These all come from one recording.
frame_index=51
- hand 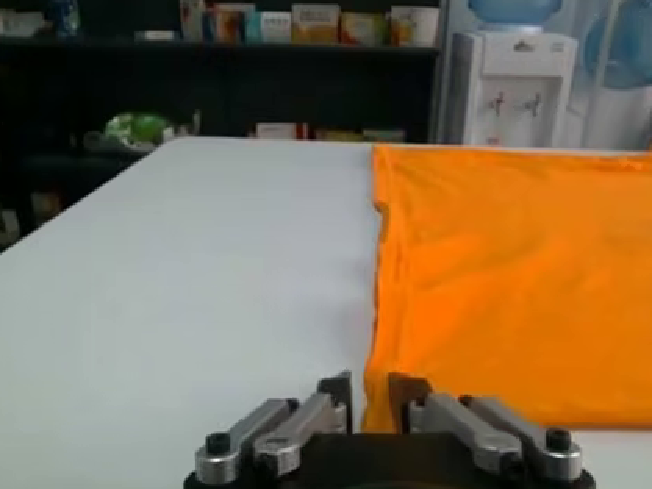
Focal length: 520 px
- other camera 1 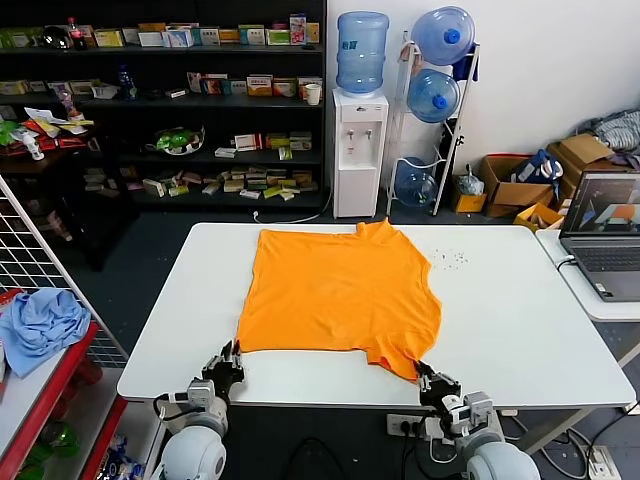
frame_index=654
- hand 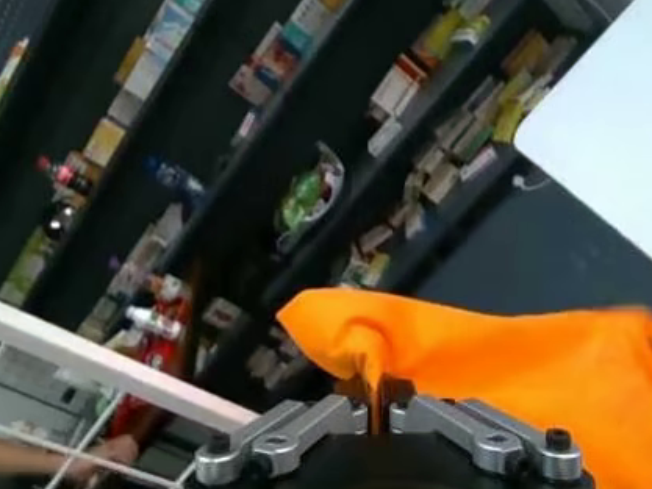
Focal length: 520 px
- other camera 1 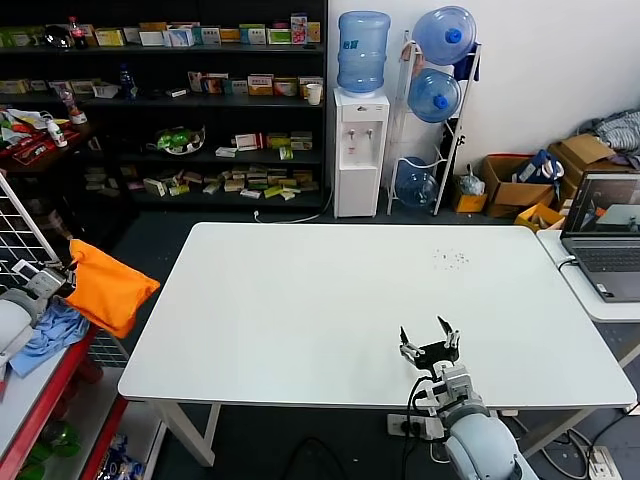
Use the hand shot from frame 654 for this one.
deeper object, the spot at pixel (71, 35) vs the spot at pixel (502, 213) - The spot at pixel (502, 213).
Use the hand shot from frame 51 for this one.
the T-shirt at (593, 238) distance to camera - 0.379 meters.
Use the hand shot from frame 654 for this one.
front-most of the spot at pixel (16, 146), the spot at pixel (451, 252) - The spot at pixel (16, 146).
